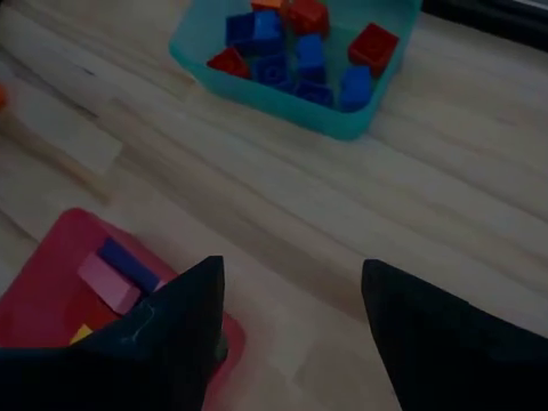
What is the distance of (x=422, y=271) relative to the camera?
0.293 metres

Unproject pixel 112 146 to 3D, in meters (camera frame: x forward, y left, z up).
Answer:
(0.389, 0.172, 0.063)

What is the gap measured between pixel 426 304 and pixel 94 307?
1.091ft

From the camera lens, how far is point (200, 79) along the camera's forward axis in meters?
0.344

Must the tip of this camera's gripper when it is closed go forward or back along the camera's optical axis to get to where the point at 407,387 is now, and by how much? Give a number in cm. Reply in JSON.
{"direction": "back", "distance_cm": 2.7}

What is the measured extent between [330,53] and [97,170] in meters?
0.265

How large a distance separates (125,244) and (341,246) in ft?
0.578

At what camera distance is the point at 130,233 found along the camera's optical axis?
1.175 feet

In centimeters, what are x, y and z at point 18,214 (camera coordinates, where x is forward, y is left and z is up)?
(39.5, 28.0, -0.9)

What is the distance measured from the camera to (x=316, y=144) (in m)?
0.338

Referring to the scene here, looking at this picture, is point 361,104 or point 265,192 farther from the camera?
point 265,192

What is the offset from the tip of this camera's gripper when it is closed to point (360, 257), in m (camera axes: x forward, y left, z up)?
(0.197, -0.063, -0.023)

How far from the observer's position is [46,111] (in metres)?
0.422

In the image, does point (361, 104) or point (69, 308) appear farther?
point (69, 308)

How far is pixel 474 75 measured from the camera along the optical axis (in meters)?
0.322

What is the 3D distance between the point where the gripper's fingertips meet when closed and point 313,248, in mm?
209

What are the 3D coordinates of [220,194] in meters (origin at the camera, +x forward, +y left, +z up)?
(0.347, 0.050, 0.010)

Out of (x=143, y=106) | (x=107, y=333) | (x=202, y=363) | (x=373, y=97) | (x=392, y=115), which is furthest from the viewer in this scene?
(x=143, y=106)

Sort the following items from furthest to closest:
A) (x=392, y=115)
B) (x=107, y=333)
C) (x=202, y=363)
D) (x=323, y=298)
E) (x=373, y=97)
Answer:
(x=392, y=115)
(x=323, y=298)
(x=373, y=97)
(x=202, y=363)
(x=107, y=333)

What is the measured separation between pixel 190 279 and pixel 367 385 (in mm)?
245

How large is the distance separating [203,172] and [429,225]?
206mm

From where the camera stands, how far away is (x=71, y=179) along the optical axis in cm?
39.0

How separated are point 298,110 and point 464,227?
0.526 feet

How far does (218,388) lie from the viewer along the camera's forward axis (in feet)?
0.987

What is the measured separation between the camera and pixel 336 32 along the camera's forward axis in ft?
1.163

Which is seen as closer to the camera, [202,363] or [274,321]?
[202,363]

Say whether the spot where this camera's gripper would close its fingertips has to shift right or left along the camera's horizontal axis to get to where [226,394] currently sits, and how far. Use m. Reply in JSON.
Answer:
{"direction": "left", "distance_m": 0.046}
